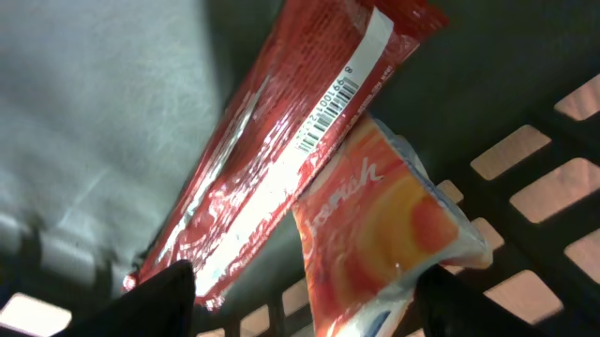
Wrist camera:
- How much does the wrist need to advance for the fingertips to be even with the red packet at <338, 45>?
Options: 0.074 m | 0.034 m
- 0.034 m
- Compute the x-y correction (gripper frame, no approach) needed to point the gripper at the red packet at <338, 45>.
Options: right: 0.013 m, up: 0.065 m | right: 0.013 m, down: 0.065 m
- right: 0.013 m, up: 0.065 m
